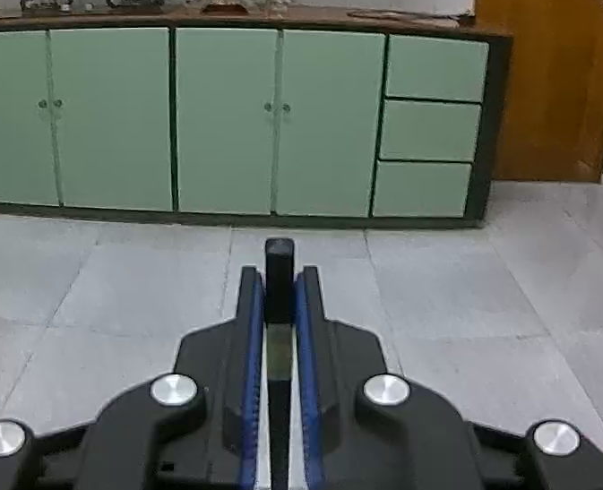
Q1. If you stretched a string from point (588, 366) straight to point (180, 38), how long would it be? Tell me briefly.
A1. Approximately 5 feet.

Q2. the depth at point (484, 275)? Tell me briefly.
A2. 6 feet.

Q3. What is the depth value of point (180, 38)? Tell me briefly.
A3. About 6 feet from the camera.

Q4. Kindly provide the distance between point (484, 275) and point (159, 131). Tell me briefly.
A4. Close to 4 feet.

